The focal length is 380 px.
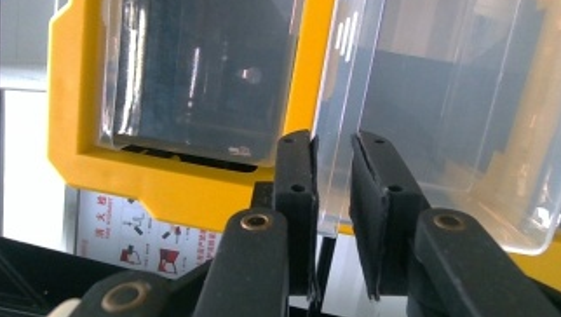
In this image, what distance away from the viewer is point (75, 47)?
150 millimetres

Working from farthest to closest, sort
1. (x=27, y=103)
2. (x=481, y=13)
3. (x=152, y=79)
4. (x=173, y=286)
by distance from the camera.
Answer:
(x=27, y=103), (x=152, y=79), (x=481, y=13), (x=173, y=286)

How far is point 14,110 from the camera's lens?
1481mm

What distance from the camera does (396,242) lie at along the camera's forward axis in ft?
0.26

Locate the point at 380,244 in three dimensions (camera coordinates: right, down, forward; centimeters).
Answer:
(2.1, 1.8, 8.0)

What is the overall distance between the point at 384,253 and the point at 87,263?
1.45m

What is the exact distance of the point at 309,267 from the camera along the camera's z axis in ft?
0.26

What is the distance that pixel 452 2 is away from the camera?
0.468ft

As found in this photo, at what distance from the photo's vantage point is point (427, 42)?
0.490 feet

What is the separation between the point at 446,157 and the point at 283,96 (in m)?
0.07

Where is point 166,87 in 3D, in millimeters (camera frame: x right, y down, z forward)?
(-50, -31, 167)

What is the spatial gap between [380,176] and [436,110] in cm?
9.0

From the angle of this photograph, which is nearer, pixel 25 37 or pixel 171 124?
pixel 171 124

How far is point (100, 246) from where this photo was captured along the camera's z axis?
156.8cm

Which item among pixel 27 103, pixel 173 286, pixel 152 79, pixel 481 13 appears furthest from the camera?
pixel 27 103

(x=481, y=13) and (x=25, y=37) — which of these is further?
(x=25, y=37)

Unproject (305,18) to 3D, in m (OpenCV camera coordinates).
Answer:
(0.010, -0.055, 0.146)

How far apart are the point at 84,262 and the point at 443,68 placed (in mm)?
1435

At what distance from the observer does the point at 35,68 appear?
1.63 m

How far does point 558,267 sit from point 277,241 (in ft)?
0.45

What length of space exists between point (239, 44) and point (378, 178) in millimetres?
102

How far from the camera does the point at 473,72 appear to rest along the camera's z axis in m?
0.15

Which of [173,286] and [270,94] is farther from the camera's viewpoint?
[270,94]
